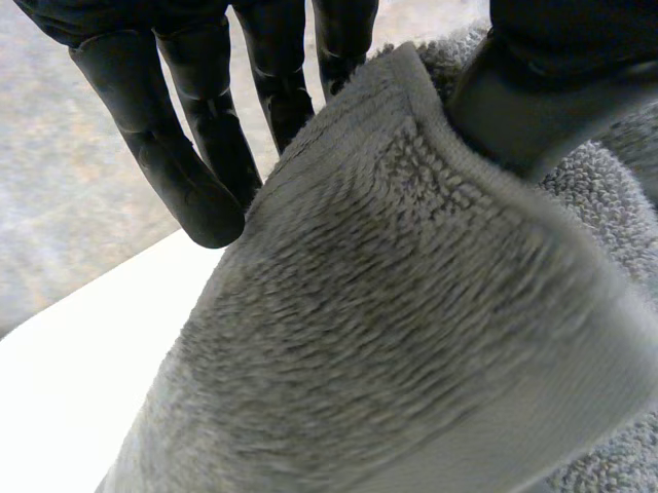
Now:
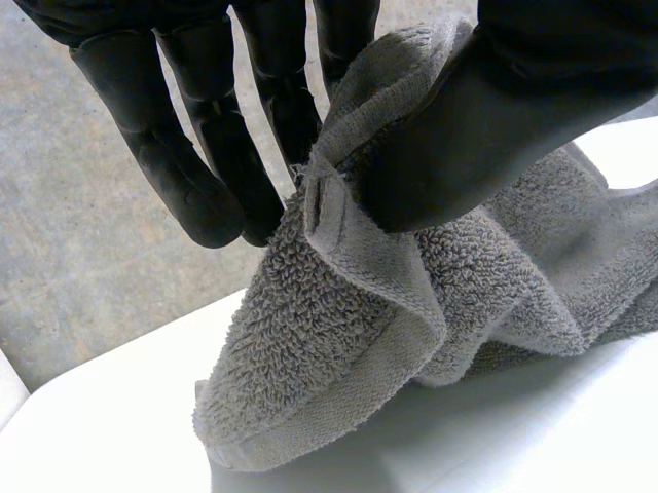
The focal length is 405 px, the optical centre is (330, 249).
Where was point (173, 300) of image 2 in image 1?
[123, 239]
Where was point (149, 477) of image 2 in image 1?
[94, 430]
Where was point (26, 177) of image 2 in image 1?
out of view
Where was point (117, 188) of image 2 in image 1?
[33, 125]
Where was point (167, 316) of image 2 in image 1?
[120, 256]
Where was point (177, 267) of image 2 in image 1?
[120, 205]
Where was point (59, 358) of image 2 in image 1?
[15, 309]
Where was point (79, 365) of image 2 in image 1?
[39, 312]
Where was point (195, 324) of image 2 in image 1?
[148, 263]
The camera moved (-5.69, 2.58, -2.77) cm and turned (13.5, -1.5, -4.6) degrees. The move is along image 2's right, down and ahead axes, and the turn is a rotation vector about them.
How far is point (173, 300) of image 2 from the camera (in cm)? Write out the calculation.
Match in image 1: (123, 239)
Lens distortion: small
Without the rotation = (123, 239) rotated by (-13.5, 1.5, 4.6) degrees = (130, 319)
Parallax in x = 130 - 173 = -43 px
Pixels from centre = 130 - 330 = -200 px
Depth = (focal length * move right - pixels from centre * move ahead) / parallax = (405 * (-5.69) - (-200) * (-2.77)) / (-43) = (-2304.45 - 554) / (-43) = -2858.45 / (-43) = 66.5 cm
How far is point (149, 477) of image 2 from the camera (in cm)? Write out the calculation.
Match in image 1: (94, 430)
Lens distortion: small
Without the rotation = (94, 430) rotated by (-13.5, 1.5, 4.6) degrees = (56, 533)
Parallax in x = 56 - 149 = -93 px
Pixels from centre = 56 - 330 = -274 px
Depth = (focal length * move right - pixels from centre * move ahead) / parallax = (405 * (-5.69) - (-274) * (-2.77)) / (-93) = (-2304.45 - 758.98) / (-93) = -3063.43 / (-93) = 32.9 cm
